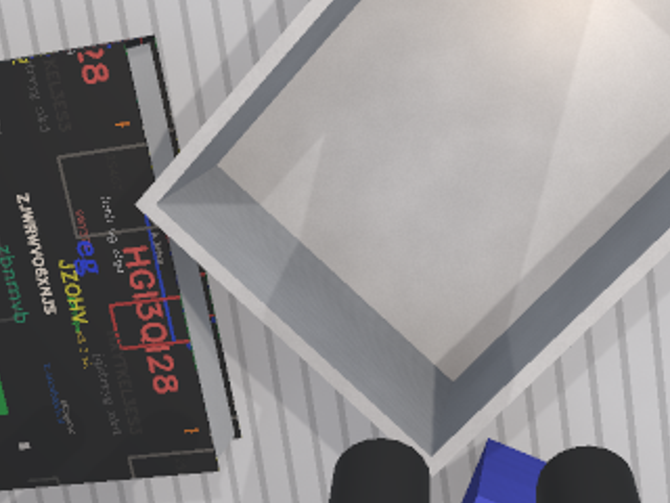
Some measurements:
Approach-axis distance from fingertips to the bin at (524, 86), please.
Answer: 0.191 meters.
Suppose you drive the end effector forward by 0.39 meters. Would you still come up short of the surface at (589, 342)? Return a boolean.
Answer: false
hand lined up w/ the bin to within 0.04 meters? Return a boolean.
Answer: true
Which way is the surface at (589, 342) from the fingertips, left or right, and how far?
Answer: Around 0.044 meters to the right.
